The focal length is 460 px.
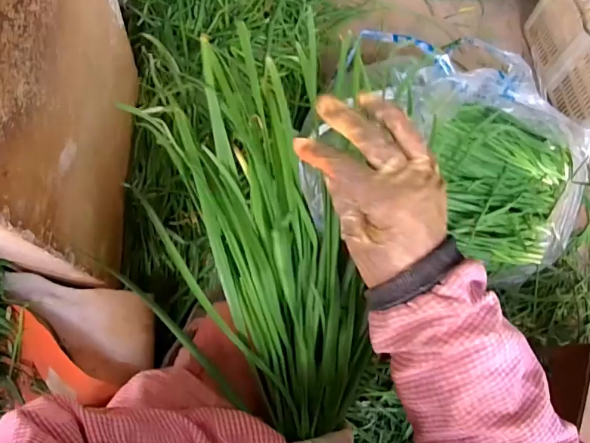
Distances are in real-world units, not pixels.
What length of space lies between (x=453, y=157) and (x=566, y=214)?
1.032 feet

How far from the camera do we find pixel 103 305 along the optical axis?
71.6cm

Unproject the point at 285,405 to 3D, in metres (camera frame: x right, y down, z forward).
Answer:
(-0.007, 0.166, 0.393)

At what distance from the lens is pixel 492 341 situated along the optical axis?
26.9 cm

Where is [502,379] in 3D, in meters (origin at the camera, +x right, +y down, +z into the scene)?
(0.135, 0.108, 0.271)

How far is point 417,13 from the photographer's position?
3.445 feet

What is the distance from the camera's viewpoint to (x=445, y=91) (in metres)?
0.80

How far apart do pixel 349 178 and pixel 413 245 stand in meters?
0.06

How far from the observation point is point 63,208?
1.652ft

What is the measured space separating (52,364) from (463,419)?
65.1 cm

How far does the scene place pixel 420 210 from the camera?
263 mm

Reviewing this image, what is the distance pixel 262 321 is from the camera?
0.39 metres

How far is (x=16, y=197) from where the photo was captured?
1.266ft

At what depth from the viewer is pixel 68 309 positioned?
70.8 cm

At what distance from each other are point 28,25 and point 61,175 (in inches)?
7.69

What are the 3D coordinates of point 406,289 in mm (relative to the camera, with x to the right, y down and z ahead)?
(66, 41, 267)
